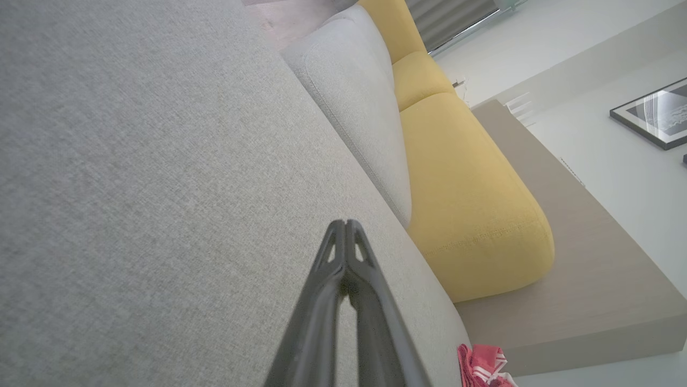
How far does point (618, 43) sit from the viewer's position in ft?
4.807

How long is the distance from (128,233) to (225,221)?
56mm

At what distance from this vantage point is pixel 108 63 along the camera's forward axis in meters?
0.148

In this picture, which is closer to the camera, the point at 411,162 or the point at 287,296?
the point at 287,296

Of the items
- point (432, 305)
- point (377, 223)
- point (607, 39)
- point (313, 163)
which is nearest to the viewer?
point (313, 163)

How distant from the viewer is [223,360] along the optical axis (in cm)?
14.6

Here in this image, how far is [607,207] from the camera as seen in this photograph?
1102 mm

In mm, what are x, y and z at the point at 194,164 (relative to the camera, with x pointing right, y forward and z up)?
(-99, 172, 27)

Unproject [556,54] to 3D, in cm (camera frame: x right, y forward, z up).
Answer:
(140.7, 166.4, 99.6)

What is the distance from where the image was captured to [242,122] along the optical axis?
0.746ft

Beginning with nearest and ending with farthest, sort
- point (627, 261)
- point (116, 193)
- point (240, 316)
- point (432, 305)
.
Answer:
point (116, 193)
point (240, 316)
point (432, 305)
point (627, 261)

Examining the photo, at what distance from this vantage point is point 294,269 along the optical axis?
8.40 inches

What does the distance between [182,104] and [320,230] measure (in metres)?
0.154

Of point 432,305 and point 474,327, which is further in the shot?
point 474,327

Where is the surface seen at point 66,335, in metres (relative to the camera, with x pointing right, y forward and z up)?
(-0.112, 0.099, -0.053)

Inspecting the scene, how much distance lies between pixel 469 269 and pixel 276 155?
28.42 inches

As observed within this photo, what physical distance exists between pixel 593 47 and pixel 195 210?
2.302 meters

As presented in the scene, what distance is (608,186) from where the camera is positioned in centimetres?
116.1

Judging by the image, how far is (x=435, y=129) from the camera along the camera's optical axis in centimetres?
123.3

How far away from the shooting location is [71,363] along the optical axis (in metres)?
0.098

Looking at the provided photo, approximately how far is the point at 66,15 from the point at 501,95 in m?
2.106

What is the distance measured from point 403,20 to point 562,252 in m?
2.447

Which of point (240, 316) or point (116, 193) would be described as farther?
point (240, 316)
